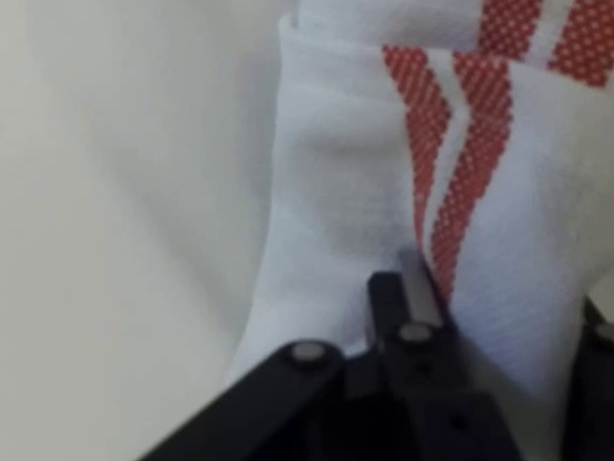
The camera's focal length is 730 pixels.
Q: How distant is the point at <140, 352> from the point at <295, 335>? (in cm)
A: 7.1
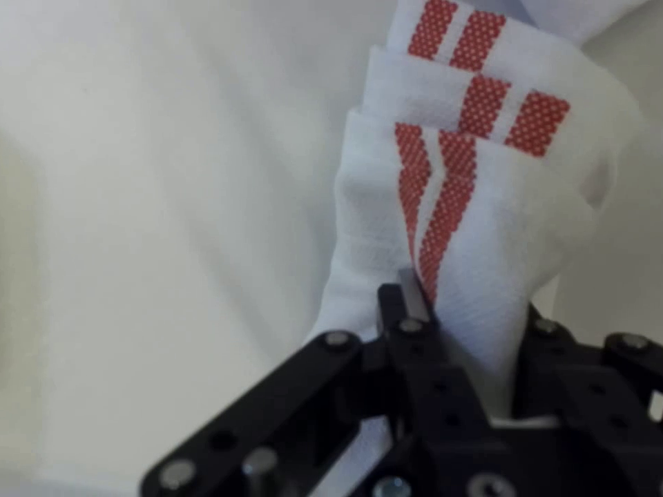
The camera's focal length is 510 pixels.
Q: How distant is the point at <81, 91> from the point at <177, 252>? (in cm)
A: 7.4
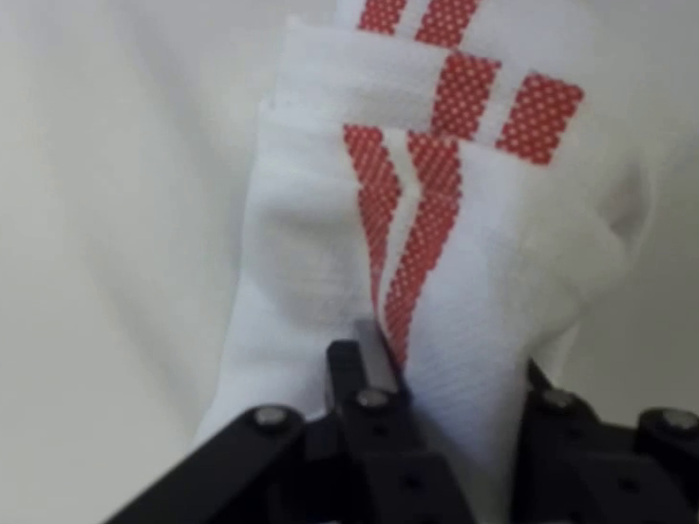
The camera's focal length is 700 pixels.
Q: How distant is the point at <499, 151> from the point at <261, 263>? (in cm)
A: 6.1
